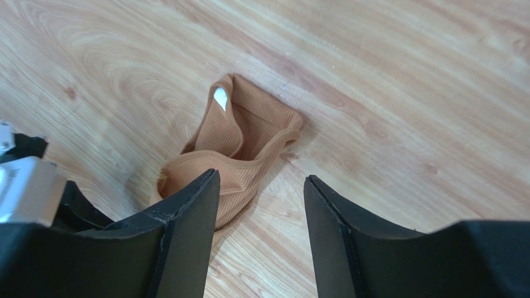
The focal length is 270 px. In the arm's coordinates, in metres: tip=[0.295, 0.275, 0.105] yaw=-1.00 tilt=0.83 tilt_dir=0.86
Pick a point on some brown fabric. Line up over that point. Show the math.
Brown fabric: at (240, 140)
Going straight down, the gripper lands at: (292, 158)
Gap right in the image: about -0.043 m
Gap up in the image: about 0.016 m
Image right, in the arm's axes = (cos(yaw), sin(yaw)) = (cos(-1.00), sin(-1.00)) = (0.540, -0.841)
Image up, in the arm's axes = (-sin(yaw), cos(yaw)) = (0.841, 0.540)
Move = gap right * image right + gap up * image up = -0.043 * (0.540, -0.841) + 0.016 * (0.841, 0.540) = (-0.010, 0.045) m
Goal = tip + move = (0.295, 0.275) + (-0.010, 0.045) = (0.285, 0.320) m
Length of the move = sqrt((-0.010)^2 + 0.045^2) = 0.046 m
Lined up before the move (within 0.02 m)? 0.046 >= 0.02, so no
